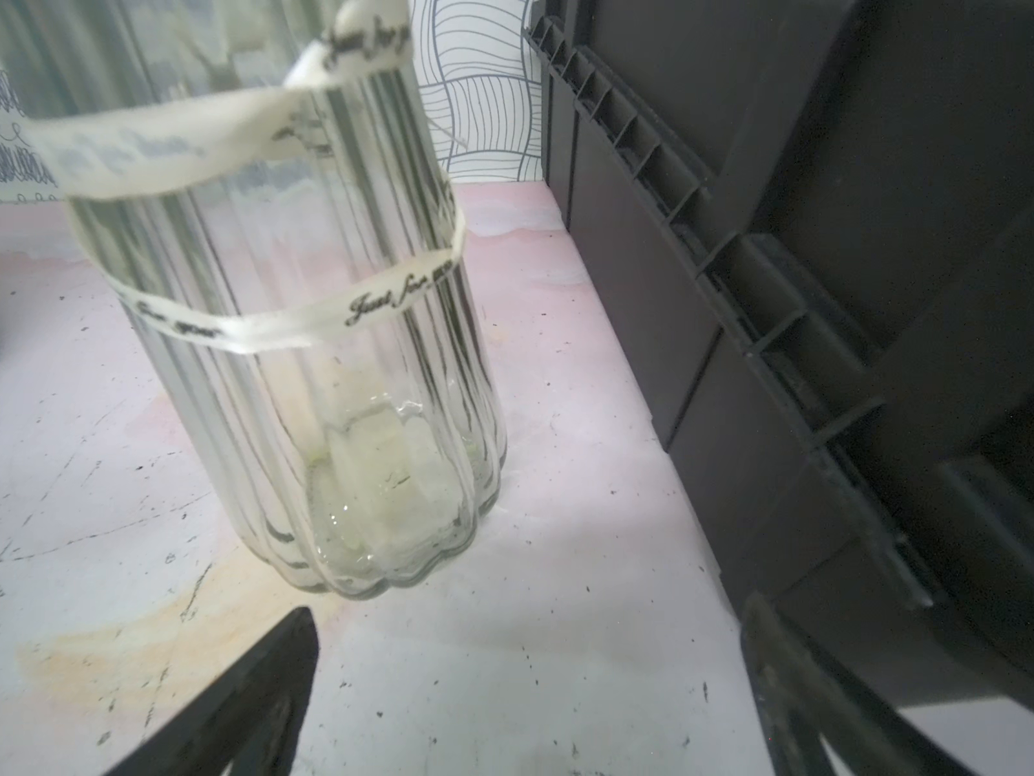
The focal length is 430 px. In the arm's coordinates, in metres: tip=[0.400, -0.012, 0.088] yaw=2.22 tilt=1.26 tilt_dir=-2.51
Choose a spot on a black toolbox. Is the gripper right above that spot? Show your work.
Black toolbox: at (782, 269)
Going straight down, the gripper lands at: (517, 704)
Error right in the picture ≈ 0.063 m
Error up in the picture ≈ 0.063 m
Picture right, in the arm's axes = (cos(yaw), sin(yaw)) = (cos(2.22), sin(2.22)) = (-0.605, 0.797)
Picture up, in the arm's axes = (-sin(yaw), cos(yaw)) = (-0.797, -0.605)
Move = error right * picture right + error up * picture up = 0.063 * (-0.605, 0.797) + 0.063 * (-0.797, -0.605) = (-0.088, 0.012) m
Target = tip + move = (0.400, -0.012) + (-0.088, 0.012) = (0.312, 0.000) m
Distance to move = sqrt((-0.088)^2 + 0.012^2) = 0.089 m
Lined up (within 0.02 m)? 0.089 >= 0.02, so no
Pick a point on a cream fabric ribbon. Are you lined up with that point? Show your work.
Cream fabric ribbon: at (298, 326)
Going straight down, the gripper lands at: (517, 704)
Error right in the picture ≈ -0.046 m
Error up in the picture ≈ 0.032 m
Picture right, in the arm's axes = (cos(yaw), sin(yaw)) = (cos(2.22), sin(2.22)) = (-0.605, 0.797)
Picture up, in the arm's axes = (-sin(yaw), cos(yaw)) = (-0.797, -0.605)
Move = error right * picture right + error up * picture up = -0.046 * (-0.605, 0.797) + 0.032 * (-0.797, -0.605) = (0.002, -0.056) m
Target = tip + move = (0.400, -0.012) + (0.002, -0.056) = (0.402, -0.068) m
Distance to move = sqrt(0.002^2 + (-0.056)^2) = 0.056 m
Lined up (within 0.02 m)? 0.056 >= 0.02, so no
